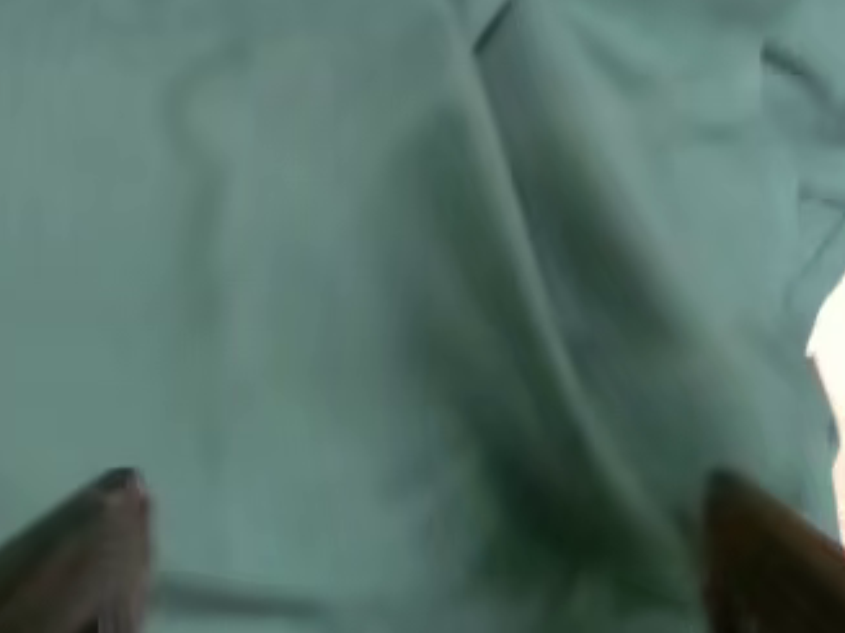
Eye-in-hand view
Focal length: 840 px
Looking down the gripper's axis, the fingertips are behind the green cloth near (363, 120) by 0.242 m.
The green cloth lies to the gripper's left.
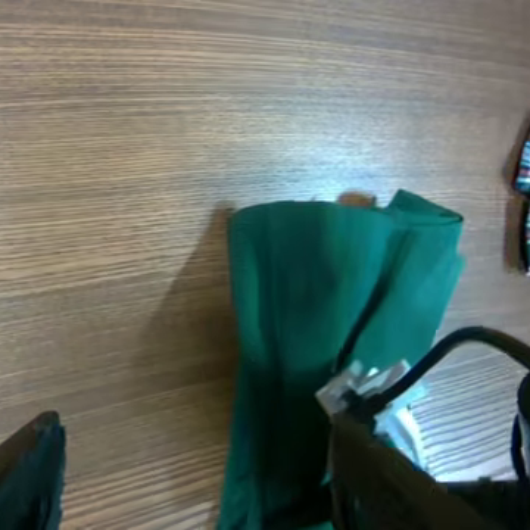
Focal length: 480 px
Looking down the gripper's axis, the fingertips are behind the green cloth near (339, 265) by 0.204 m.
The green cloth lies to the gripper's right.
